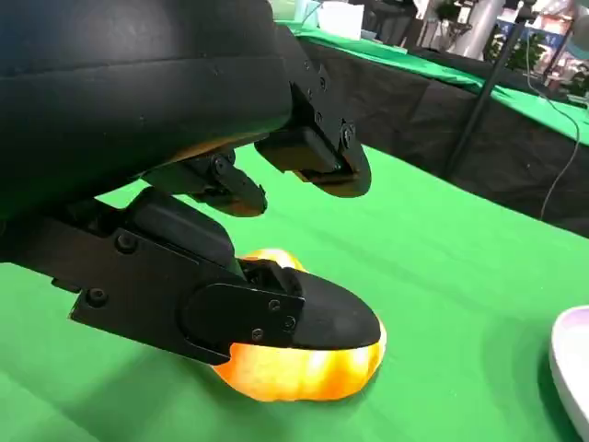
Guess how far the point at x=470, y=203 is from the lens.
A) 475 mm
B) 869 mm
A
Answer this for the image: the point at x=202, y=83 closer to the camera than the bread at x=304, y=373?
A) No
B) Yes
B
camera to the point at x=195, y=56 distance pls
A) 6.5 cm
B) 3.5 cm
A
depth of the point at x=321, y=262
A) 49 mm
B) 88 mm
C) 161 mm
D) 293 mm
D
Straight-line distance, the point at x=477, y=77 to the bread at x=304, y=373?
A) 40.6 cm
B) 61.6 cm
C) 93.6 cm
C
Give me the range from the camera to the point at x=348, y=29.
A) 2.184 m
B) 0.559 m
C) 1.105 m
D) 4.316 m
C
